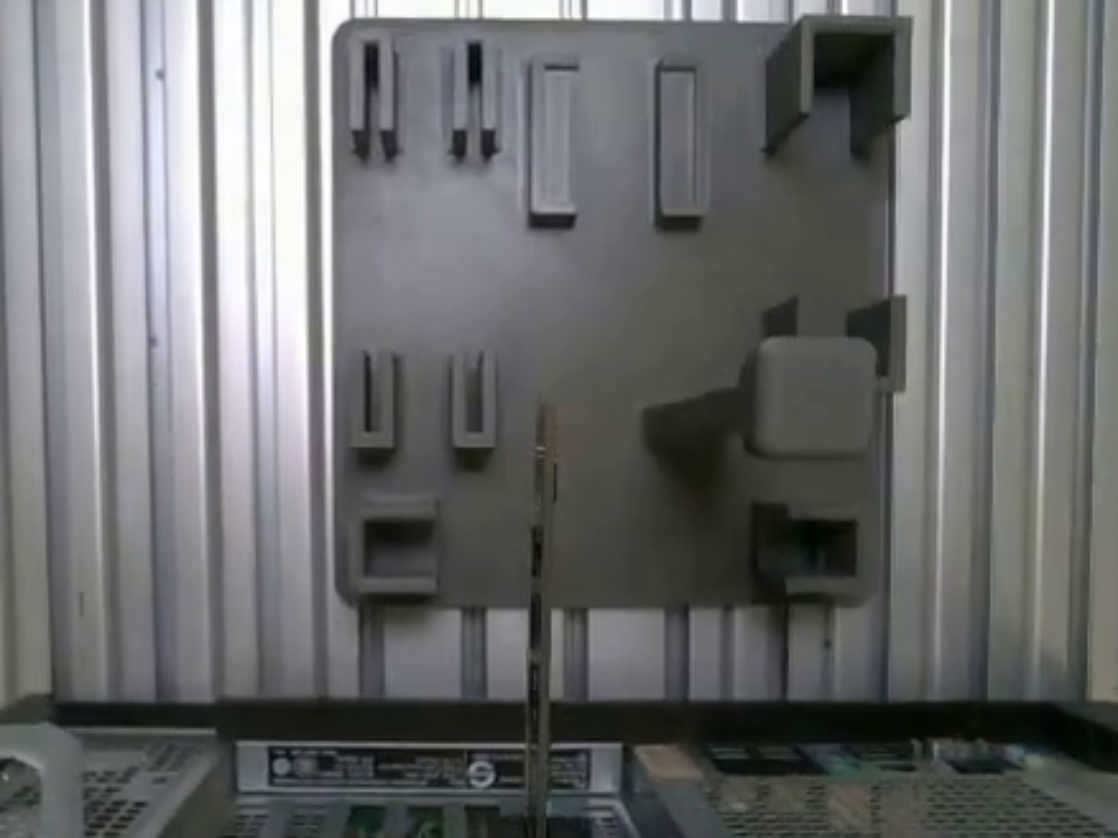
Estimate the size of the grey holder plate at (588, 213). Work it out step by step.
Actual size ≈ 21.7 cm
Edges: (618, 25), (622, 607)
Size in the image = √((622 − 618)² + (607 − 25)²) = 582 px
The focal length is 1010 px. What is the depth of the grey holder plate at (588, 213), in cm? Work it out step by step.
Distance from the camera = focal length × actual size ÷ size in the image = 1010 × 21.7 ÷ 582 = 37.7 cm
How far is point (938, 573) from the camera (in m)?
0.389
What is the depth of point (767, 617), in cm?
38.9
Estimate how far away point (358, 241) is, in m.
0.372
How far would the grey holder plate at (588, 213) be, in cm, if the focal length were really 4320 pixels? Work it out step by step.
Distance from the camera = focal length × actual size ÷ size in the image = 4320 × 21.7 ÷ 582 = 161.1 cm
